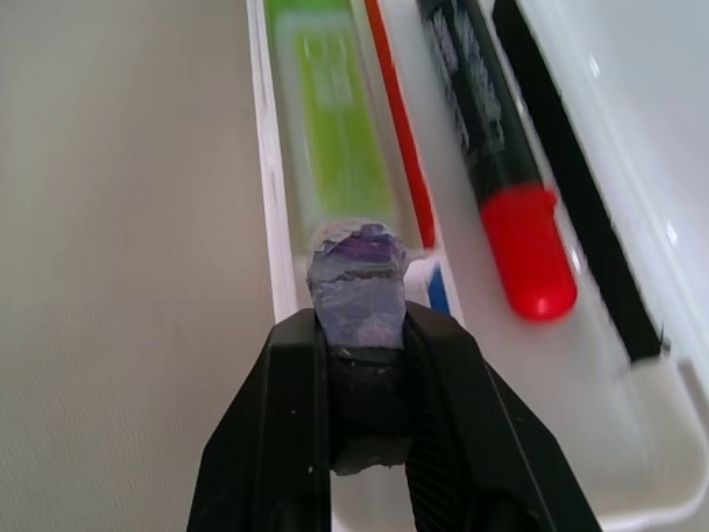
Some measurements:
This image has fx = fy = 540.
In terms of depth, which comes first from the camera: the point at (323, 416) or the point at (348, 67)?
The point at (323, 416).
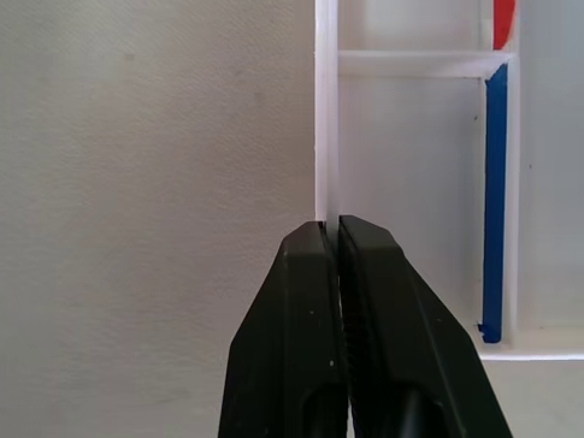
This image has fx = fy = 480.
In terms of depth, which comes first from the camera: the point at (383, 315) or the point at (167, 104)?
The point at (383, 315).
